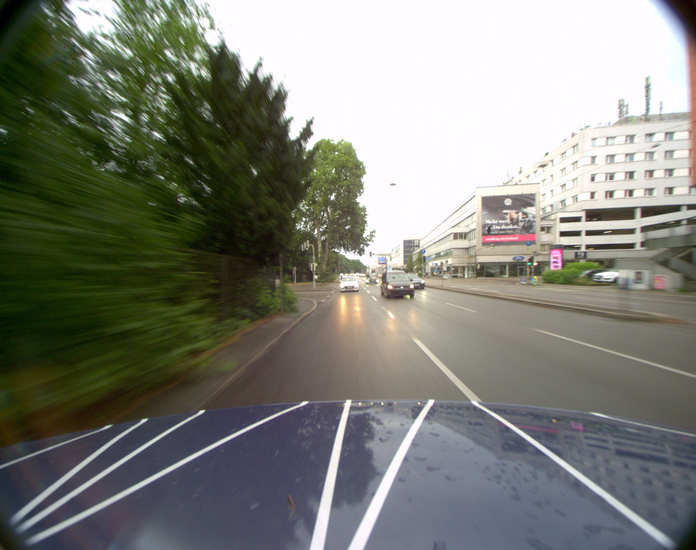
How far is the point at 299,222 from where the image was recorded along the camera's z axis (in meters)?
52.9

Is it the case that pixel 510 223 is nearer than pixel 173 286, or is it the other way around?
pixel 173 286

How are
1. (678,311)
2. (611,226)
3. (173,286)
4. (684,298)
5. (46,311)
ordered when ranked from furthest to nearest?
(611,226)
(684,298)
(678,311)
(173,286)
(46,311)

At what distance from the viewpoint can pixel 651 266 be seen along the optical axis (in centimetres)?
1766

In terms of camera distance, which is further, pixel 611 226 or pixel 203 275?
pixel 611 226

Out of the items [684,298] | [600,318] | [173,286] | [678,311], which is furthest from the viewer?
[684,298]

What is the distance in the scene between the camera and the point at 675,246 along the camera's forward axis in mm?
15677

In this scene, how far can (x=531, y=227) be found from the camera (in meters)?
48.4

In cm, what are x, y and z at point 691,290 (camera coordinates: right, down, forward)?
(2262, 87, 1614)

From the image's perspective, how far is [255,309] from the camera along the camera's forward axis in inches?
302

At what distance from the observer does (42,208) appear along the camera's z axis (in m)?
3.09

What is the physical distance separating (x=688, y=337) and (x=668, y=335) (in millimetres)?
300

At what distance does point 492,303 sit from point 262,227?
11.1m

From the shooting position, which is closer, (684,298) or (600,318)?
(600,318)

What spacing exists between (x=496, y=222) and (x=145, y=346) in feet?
190

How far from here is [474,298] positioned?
48.2 feet

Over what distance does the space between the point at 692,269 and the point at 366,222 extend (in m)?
44.4

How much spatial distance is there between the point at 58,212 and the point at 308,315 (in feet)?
25.2

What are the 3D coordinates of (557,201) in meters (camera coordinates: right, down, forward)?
(45.59, -16.62, 53.43)

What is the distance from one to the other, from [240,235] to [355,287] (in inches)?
719

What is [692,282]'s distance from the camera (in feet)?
55.1

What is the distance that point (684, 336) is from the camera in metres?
5.75

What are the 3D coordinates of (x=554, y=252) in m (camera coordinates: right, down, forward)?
(26.80, -3.34, 31.88)
